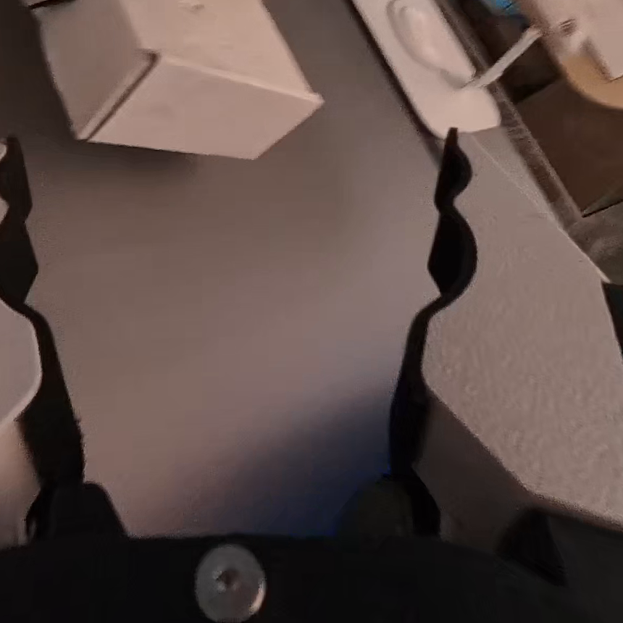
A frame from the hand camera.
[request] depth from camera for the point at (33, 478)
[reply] about 2.9 inches
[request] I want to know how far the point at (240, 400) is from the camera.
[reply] about 11.5 inches
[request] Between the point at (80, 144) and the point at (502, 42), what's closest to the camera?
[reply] the point at (80, 144)
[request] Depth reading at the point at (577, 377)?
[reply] about 3.2 inches
